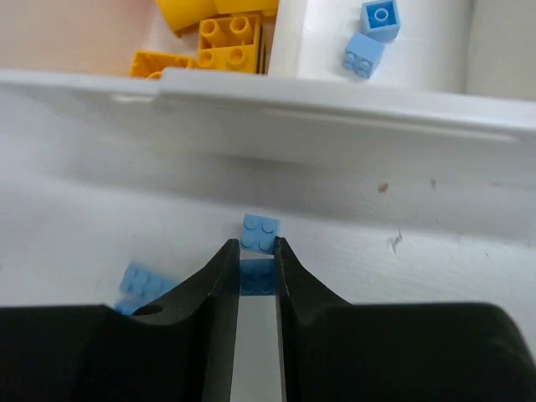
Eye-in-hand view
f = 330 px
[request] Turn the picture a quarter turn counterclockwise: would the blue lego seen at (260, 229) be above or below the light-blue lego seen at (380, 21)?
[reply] below
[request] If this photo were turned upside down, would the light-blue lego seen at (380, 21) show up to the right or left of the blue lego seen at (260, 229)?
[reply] left
